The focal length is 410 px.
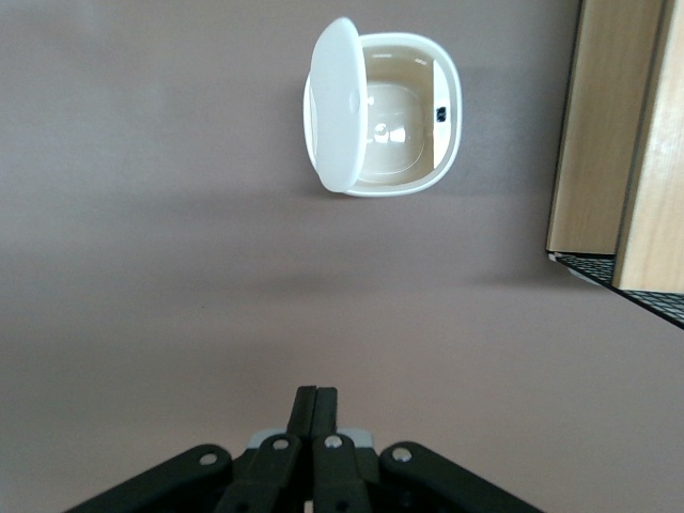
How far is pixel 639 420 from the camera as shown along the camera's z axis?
0.520 meters

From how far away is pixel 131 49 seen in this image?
478 mm

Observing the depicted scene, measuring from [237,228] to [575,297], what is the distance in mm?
421

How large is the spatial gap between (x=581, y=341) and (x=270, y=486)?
520 mm

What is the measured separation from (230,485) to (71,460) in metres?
0.704

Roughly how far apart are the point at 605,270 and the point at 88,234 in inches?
23.83

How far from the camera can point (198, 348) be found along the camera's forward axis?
0.552 meters

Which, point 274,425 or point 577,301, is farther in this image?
point 274,425

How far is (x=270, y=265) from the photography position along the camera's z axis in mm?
519

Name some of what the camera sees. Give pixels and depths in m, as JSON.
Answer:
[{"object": "trash can", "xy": [387, 117], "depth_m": 0.464}]

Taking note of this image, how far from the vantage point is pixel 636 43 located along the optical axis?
16.42 inches

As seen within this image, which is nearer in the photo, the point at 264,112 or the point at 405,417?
the point at 264,112

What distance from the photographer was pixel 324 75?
0.305 metres

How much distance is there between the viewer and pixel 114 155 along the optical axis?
1.661 ft

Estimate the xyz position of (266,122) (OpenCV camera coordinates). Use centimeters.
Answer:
(-9.4, -15.9, 48.2)

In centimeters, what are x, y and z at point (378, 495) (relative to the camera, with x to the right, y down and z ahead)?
(0.6, 4.6, 7.9)

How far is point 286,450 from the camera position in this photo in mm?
106

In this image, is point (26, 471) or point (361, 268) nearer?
point (361, 268)
